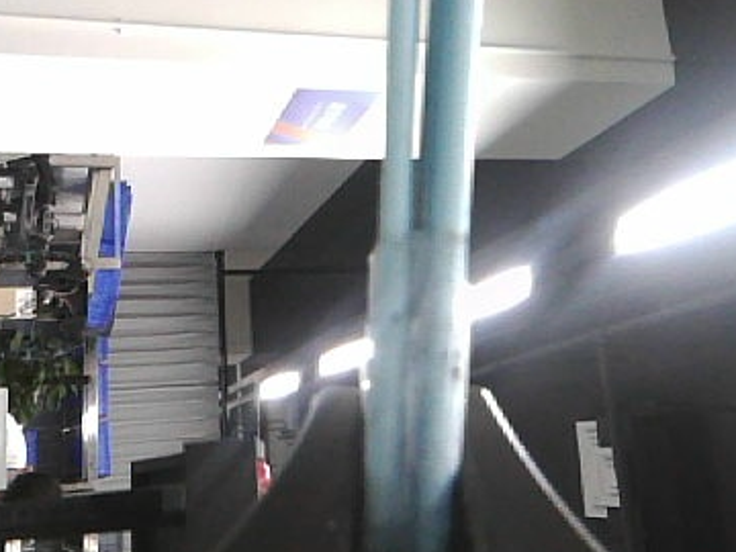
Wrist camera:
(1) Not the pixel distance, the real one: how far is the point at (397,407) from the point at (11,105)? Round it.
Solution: 3.56 m
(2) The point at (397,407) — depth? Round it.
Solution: 0.10 m
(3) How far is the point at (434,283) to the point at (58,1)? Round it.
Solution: 3.24 m
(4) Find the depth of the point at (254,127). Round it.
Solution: 3.82 m
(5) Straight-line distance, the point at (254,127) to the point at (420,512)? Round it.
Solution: 3.79 m
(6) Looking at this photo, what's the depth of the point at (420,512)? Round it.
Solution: 0.10 m
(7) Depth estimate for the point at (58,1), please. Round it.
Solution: 3.09 m
